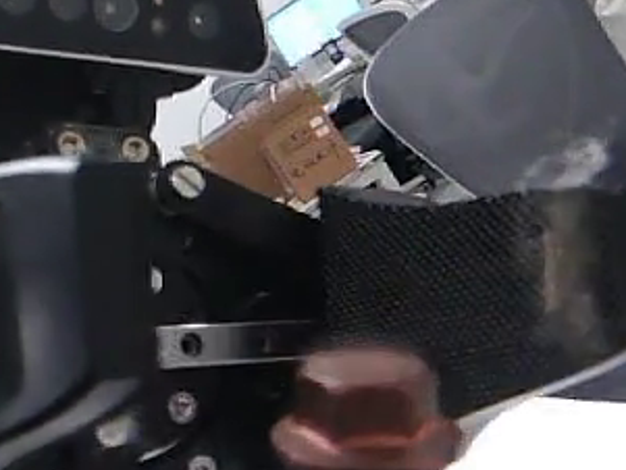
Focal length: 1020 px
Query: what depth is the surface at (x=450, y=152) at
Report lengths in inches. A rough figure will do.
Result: It's about 68 in away.
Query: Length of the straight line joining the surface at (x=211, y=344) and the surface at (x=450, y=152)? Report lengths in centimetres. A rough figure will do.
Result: ~156 cm
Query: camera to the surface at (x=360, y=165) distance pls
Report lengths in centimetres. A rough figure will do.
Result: The depth is 301 cm.
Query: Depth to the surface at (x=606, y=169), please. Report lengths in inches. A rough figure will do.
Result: About 71 in from the camera.
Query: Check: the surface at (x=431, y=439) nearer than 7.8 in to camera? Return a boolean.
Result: true
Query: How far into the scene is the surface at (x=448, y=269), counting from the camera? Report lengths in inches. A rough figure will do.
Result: Around 5 in.
